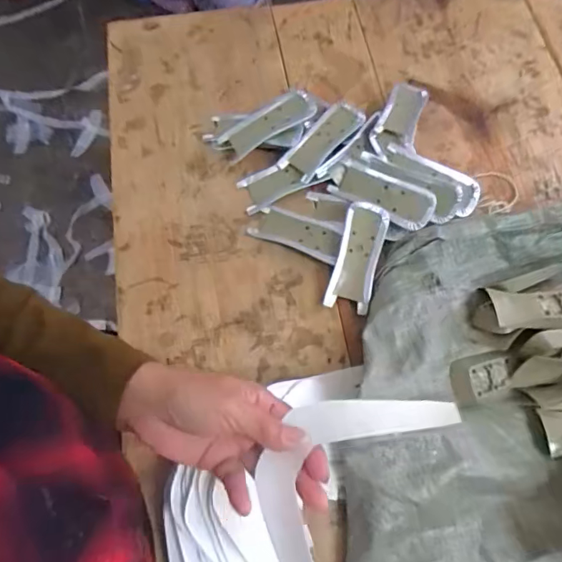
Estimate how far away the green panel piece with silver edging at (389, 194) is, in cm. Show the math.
Opposite edges: (334, 169), (431, 218)
True span ~ 12.3 cm
Span in the image = sqrt((431 - 334)**2 + (218 - 169)**2) = 109 px
Focal length ~ 460 px
Distance = focal length * true span / span in the image = 460 * 12.3 / 109 = 51.9 cm
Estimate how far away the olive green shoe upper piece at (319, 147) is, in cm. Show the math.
Opposite edges: (345, 102), (281, 169)
True span ~ 11.1 cm
Span in the image = sqrt((345 - 281)**2 + (169 - 102)**2) = 93 px
Distance = focal length * true span / span in the image = 460 * 11.1 / 93 = 54.9 cm
